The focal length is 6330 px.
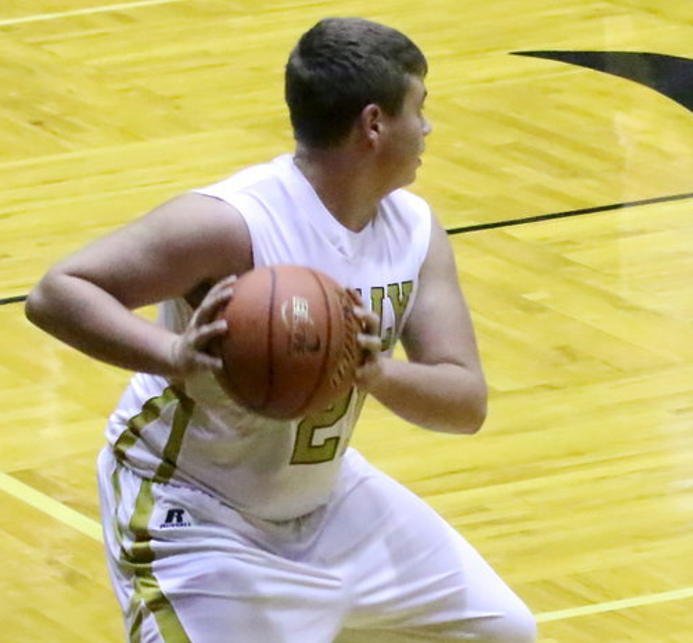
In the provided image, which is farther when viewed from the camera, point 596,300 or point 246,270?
point 596,300

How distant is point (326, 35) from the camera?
8560mm

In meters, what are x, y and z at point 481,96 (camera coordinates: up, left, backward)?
(0.66, -0.39, -18.46)

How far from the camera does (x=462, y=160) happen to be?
17.4m

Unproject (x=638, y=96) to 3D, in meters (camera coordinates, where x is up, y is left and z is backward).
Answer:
(0.66, -0.85, -18.46)

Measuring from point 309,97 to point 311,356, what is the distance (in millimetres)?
555

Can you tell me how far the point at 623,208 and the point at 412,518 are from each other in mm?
7575

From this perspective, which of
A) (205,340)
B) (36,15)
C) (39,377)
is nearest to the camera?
(205,340)

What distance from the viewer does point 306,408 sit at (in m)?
8.25

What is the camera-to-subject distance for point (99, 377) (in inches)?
573

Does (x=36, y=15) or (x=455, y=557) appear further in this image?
(x=36, y=15)

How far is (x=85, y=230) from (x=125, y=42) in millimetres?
3344

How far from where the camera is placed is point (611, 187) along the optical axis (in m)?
17.0

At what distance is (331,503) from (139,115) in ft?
30.4

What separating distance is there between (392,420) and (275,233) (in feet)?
18.1

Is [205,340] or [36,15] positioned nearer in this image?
[205,340]

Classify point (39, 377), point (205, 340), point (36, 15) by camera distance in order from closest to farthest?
point (205, 340)
point (39, 377)
point (36, 15)

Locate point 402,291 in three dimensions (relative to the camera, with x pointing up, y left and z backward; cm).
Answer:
(4, -8, -893)

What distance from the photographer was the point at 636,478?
43.7ft

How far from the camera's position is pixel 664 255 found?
52.3 ft

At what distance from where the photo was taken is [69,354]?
1494cm

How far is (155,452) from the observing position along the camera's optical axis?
8928mm

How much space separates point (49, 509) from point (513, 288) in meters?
2.63
